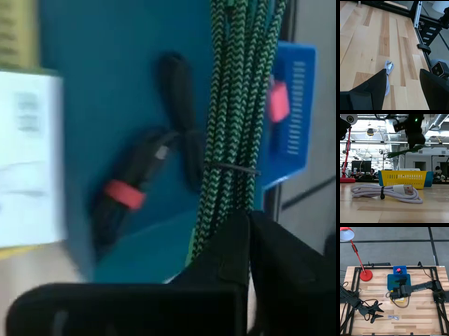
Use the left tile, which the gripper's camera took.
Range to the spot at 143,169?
About 0.260 meters
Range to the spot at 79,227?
About 0.204 meters
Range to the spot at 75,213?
About 0.199 meters
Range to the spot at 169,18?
About 0.269 meters
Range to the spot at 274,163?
About 0.370 meters
